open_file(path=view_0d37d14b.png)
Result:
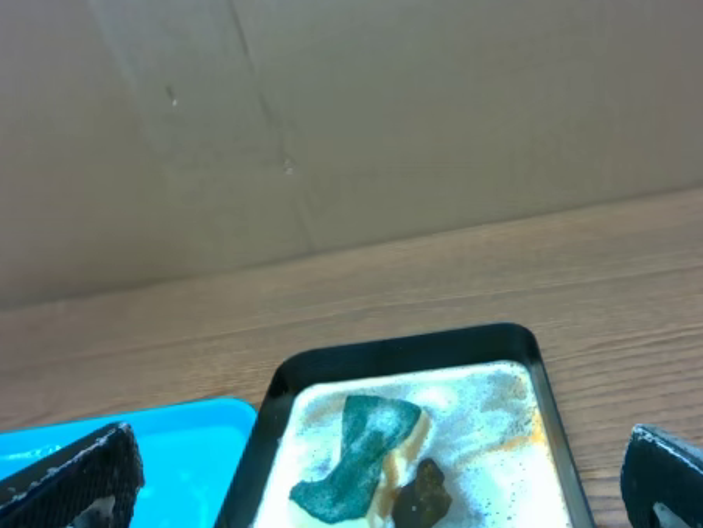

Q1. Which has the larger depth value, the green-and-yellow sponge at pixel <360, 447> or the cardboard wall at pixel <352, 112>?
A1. cardboard wall

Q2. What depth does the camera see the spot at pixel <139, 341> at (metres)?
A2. 0.569

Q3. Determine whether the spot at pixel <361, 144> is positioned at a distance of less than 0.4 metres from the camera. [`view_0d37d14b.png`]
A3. No

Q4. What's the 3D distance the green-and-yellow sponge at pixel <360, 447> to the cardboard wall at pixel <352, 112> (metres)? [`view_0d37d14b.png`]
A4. 0.393

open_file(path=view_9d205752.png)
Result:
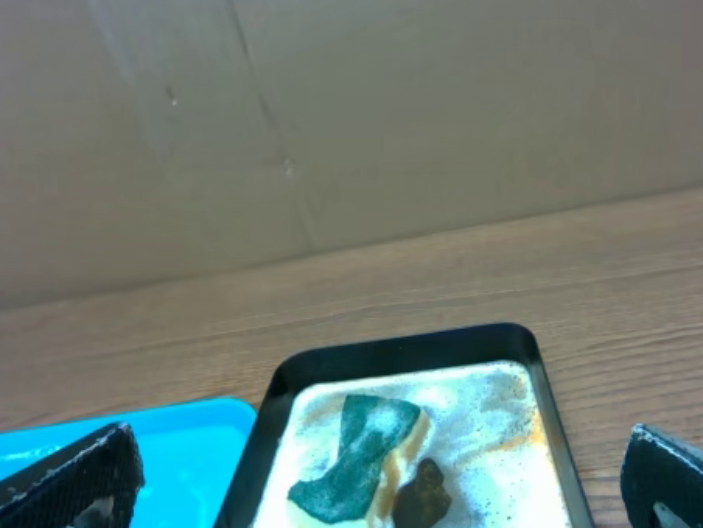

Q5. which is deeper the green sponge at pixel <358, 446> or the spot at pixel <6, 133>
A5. spot at pixel <6, 133>

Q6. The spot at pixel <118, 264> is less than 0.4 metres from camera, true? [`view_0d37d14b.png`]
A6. No

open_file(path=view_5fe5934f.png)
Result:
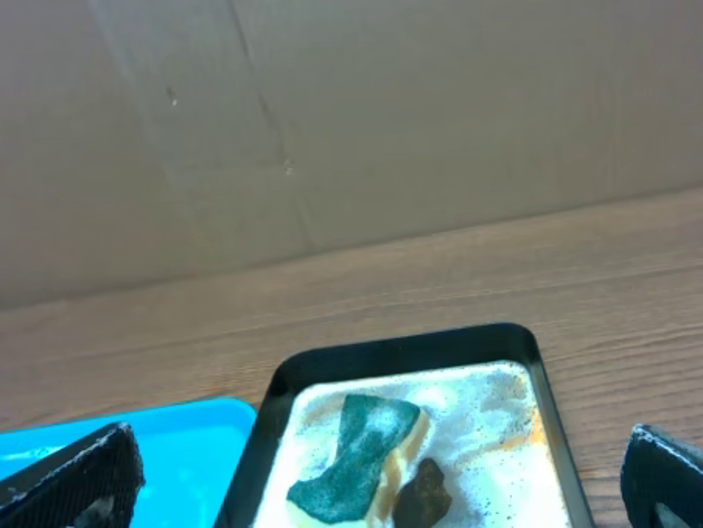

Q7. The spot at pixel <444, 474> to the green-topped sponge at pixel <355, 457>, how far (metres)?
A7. 0.052

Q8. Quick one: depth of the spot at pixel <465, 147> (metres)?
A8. 0.565

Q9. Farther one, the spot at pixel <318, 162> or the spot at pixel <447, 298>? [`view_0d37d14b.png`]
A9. spot at pixel <318, 162>

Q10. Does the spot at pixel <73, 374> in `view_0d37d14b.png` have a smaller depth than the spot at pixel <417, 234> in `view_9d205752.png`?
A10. Yes

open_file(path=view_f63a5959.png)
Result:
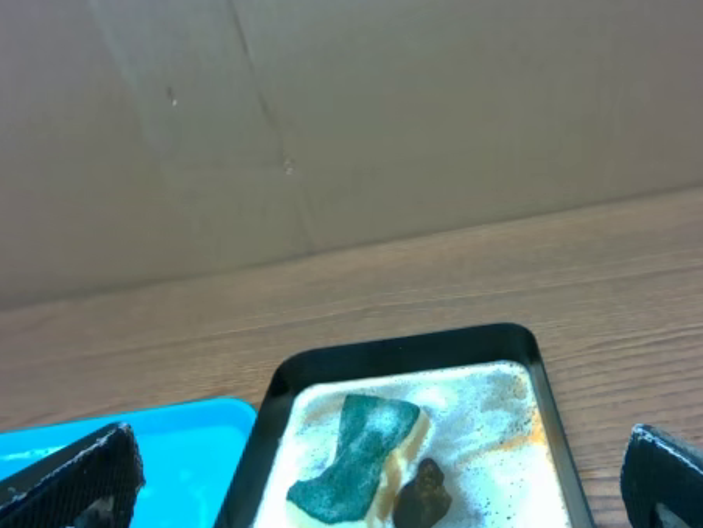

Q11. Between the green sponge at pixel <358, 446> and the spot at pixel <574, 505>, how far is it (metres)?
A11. 0.119

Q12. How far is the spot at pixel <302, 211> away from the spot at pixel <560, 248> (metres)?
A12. 0.305

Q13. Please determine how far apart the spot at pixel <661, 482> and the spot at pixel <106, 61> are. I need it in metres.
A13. 0.643

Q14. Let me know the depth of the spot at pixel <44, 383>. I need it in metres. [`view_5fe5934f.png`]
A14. 0.538

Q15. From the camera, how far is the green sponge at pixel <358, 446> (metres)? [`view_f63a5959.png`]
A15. 0.293

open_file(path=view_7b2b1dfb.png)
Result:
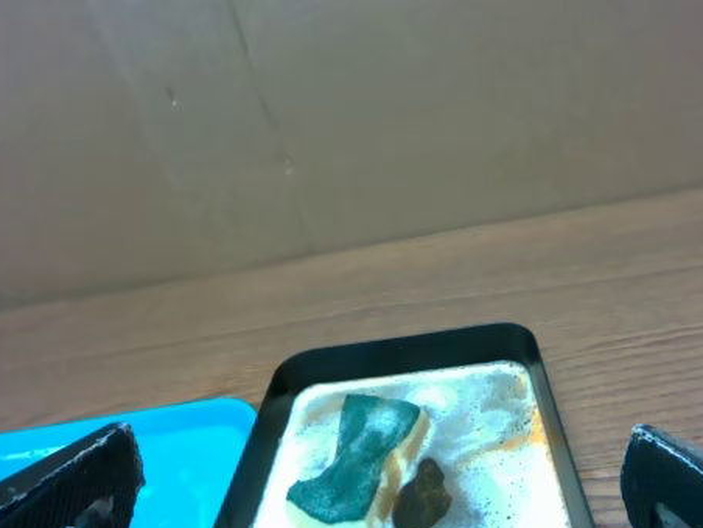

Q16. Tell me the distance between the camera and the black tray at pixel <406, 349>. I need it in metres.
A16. 0.371

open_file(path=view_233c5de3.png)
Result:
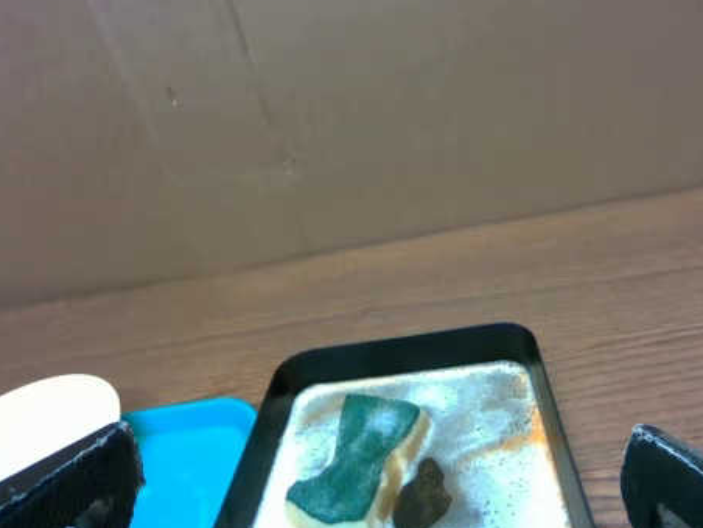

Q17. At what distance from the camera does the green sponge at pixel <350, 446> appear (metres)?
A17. 0.296

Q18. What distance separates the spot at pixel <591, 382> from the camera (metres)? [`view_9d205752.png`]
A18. 0.336

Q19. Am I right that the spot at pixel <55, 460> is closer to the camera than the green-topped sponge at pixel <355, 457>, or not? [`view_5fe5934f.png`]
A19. Yes

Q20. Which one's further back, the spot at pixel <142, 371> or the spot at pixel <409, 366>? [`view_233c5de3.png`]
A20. spot at pixel <142, 371>

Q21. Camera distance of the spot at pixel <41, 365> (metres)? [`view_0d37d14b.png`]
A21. 0.582

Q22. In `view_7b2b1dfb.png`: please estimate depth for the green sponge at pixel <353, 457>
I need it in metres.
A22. 0.287

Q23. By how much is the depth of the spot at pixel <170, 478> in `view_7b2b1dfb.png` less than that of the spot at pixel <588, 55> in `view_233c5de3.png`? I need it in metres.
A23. 0.145

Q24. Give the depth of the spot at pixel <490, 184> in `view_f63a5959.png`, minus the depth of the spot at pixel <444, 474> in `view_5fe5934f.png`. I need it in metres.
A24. 0.298

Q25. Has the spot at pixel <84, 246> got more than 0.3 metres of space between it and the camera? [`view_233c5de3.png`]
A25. Yes

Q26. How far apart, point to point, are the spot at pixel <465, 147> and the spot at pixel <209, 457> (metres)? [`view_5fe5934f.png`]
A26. 0.408

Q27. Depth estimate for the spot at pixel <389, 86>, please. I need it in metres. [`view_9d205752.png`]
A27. 0.551

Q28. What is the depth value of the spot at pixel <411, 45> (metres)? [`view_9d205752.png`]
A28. 0.529

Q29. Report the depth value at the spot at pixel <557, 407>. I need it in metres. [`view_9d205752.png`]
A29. 0.324

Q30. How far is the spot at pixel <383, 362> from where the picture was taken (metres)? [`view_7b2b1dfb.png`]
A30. 0.373

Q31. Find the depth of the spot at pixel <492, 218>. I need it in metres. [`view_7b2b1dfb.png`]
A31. 0.601

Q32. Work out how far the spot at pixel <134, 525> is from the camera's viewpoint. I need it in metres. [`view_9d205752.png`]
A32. 0.330

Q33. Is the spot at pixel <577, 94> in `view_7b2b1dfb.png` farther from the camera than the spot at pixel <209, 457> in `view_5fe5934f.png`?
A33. Yes

